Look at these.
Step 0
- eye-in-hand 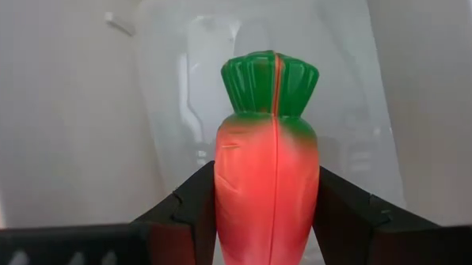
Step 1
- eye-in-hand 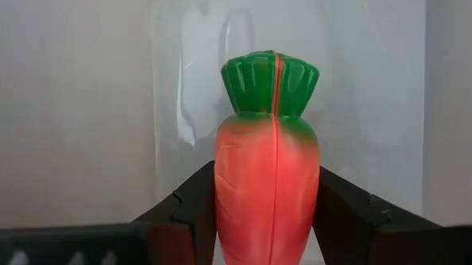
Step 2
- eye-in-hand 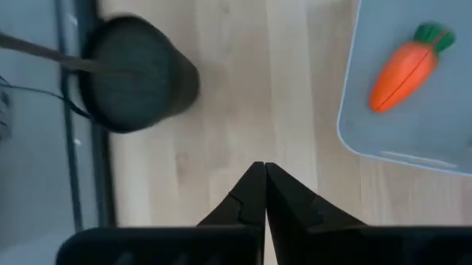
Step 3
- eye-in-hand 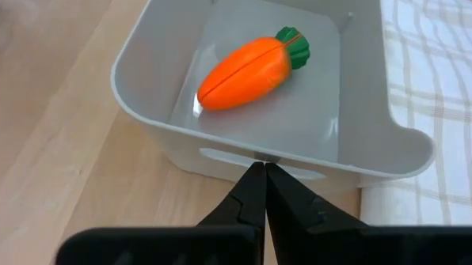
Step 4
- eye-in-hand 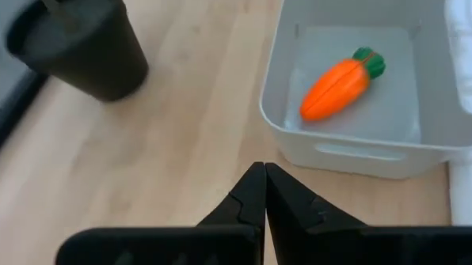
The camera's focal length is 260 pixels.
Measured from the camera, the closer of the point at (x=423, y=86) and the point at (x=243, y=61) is the point at (x=423, y=86).
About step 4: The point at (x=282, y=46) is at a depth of 9.2 inches.
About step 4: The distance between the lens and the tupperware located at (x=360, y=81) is 8.9 inches.
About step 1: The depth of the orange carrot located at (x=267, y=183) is 3.1 inches.
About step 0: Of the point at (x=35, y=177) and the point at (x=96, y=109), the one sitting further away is the point at (x=96, y=109).
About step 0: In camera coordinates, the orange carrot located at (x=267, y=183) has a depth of 3.1 inches.
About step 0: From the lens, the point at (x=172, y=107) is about 5.5 inches away.
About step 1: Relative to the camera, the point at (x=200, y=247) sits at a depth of 2.8 inches.
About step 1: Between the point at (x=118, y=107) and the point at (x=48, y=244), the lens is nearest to the point at (x=48, y=244).
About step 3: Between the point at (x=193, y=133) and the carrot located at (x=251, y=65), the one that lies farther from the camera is the carrot located at (x=251, y=65).
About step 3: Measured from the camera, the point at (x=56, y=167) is 6.4 inches away.
